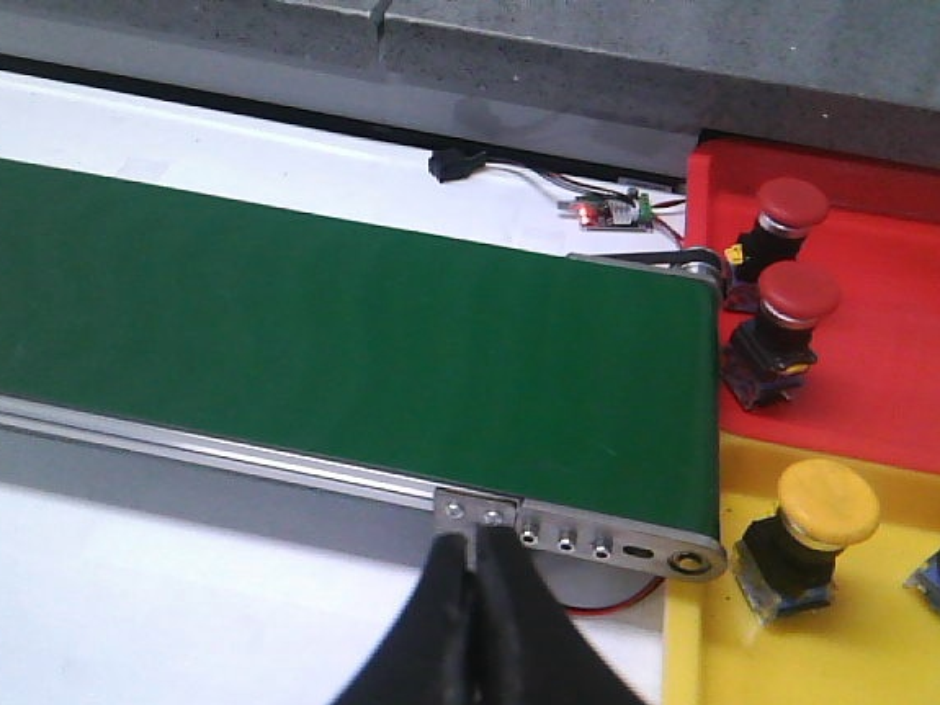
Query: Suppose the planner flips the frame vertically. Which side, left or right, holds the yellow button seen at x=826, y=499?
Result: right
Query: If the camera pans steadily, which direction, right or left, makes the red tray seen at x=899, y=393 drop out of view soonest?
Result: left
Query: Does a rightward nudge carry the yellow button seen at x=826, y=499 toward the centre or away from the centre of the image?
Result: away from the centre
